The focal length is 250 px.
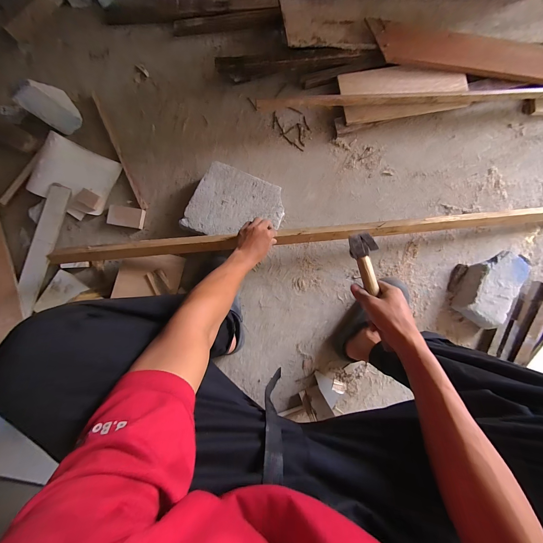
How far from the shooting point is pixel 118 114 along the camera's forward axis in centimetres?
73.0

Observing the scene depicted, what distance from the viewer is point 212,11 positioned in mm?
755

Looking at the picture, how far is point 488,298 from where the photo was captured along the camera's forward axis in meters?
0.683

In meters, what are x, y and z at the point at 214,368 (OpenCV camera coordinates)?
(-0.097, 0.167, 0.425)

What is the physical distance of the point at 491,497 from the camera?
261 mm

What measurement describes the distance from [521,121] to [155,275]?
3.984 ft

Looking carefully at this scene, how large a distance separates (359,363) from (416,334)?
410mm

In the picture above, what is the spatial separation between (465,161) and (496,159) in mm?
98

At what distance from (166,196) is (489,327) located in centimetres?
99.9

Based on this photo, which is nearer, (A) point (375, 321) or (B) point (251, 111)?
(A) point (375, 321)

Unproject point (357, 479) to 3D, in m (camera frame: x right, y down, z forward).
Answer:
(0.126, 0.304, 0.361)

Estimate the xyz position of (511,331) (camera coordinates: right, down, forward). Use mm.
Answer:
(708, 178, 729)

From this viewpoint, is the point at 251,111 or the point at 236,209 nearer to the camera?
the point at 236,209

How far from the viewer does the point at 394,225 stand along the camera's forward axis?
0.673 m

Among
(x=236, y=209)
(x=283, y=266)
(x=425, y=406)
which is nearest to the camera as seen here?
(x=425, y=406)

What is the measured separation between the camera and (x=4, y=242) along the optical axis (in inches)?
27.43

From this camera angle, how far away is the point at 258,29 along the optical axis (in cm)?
76.7

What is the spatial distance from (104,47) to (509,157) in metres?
1.297

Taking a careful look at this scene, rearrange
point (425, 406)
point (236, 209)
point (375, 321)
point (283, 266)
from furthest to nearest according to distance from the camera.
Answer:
point (283, 266)
point (236, 209)
point (375, 321)
point (425, 406)

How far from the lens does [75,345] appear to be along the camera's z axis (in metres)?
0.249

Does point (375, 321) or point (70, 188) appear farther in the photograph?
point (70, 188)

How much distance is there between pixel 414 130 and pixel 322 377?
2.660ft

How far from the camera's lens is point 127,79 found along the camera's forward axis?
744 millimetres
